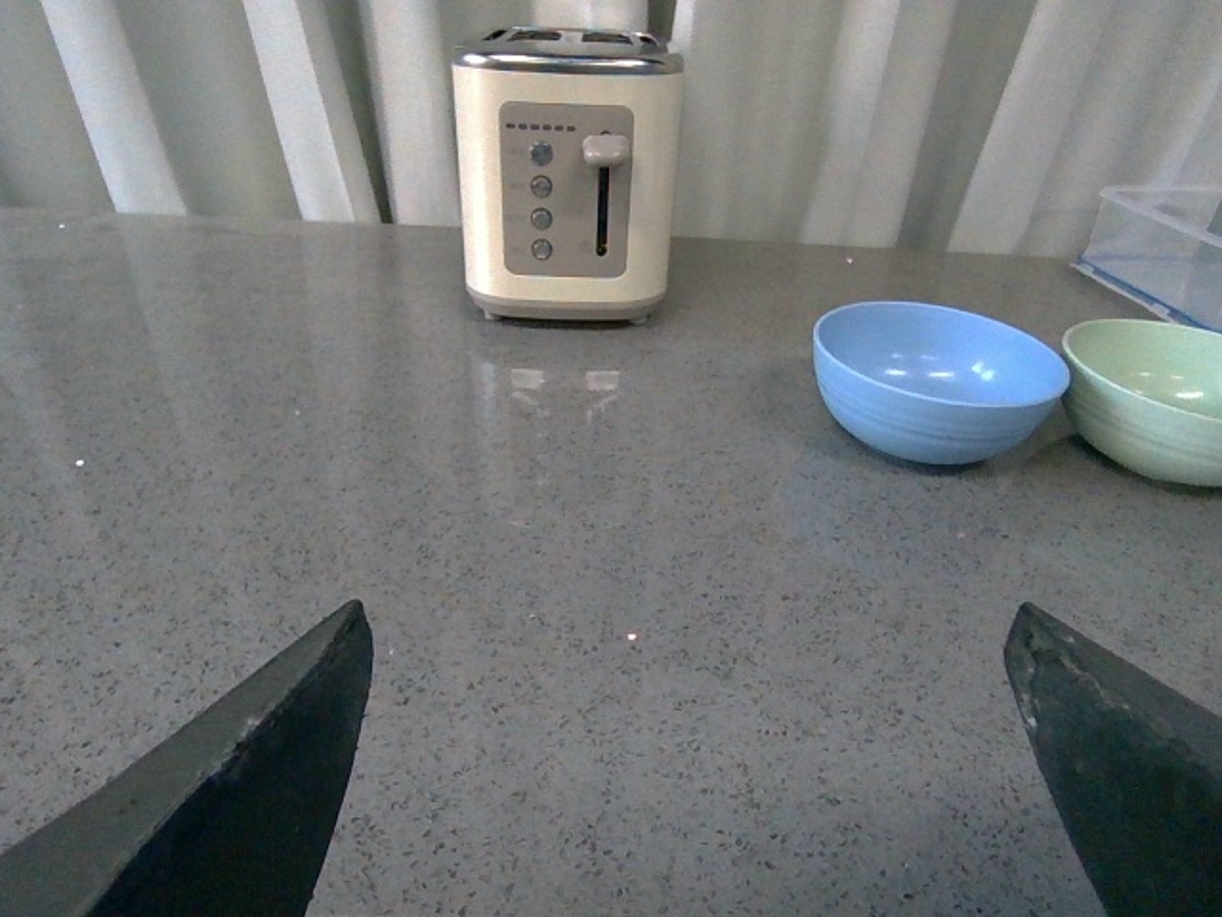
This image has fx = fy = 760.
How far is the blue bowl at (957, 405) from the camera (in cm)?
38.6
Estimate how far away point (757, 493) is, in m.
0.391
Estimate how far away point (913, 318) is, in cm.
47.1
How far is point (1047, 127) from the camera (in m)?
0.711
